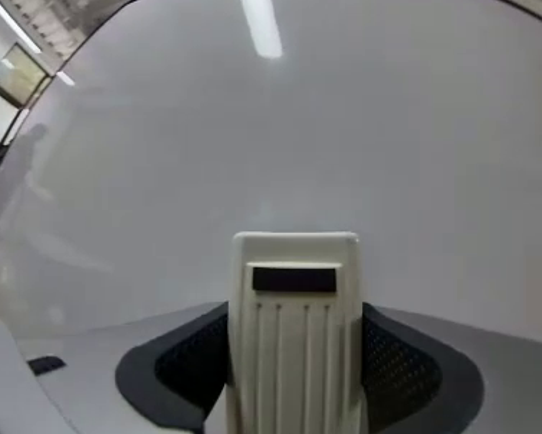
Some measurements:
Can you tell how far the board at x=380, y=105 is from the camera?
122 mm.
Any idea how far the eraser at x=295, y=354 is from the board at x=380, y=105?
150 mm.
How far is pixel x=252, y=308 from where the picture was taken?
83 mm.
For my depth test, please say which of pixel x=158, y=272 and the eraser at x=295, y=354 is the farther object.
Pixel x=158, y=272.
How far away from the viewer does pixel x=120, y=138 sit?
173 mm.
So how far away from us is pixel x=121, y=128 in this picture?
177 mm.
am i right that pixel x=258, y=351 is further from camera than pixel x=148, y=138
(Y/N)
N.
